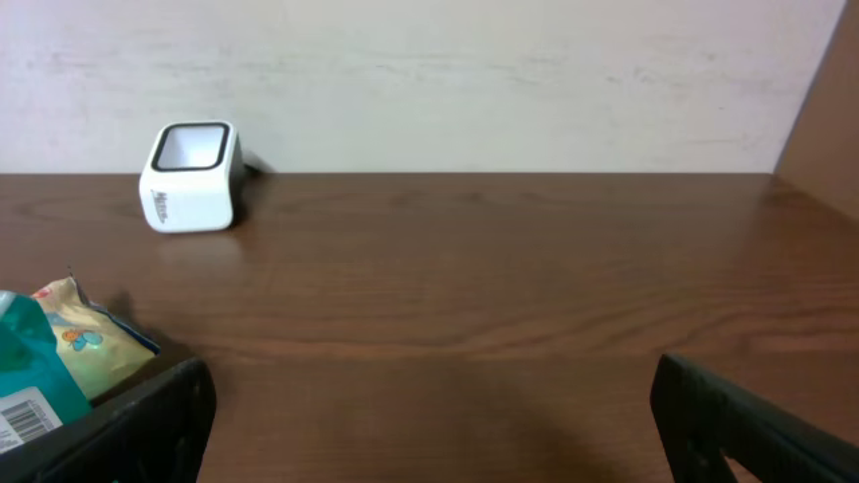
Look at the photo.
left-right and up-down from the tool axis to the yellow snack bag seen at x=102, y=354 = 18.7 centimetres to the left, then 9.3 centimetres down.
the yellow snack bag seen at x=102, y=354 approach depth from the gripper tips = 12.5 centimetres.
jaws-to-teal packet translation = 16.4 centimetres to the left, then 6.9 centimetres down, then 6.6 centimetres forward.
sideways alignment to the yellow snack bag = 18.7 centimetres to the left.
